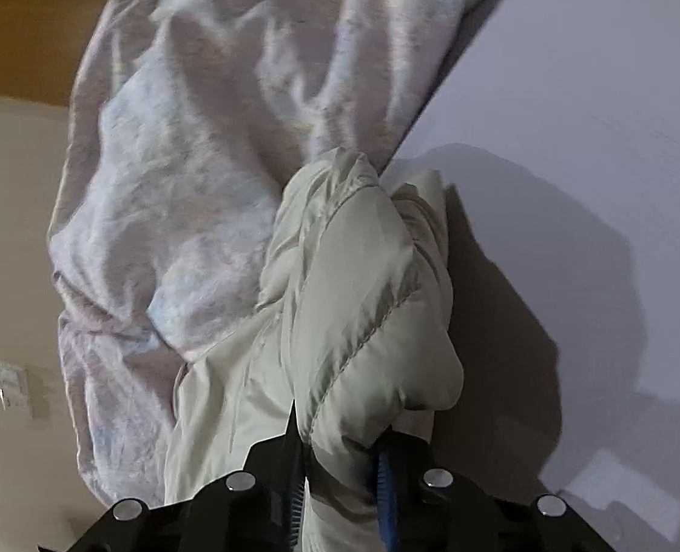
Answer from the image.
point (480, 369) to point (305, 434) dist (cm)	10.3
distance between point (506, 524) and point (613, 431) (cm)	7.0
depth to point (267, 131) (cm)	30.3
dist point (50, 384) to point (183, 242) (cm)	54.6
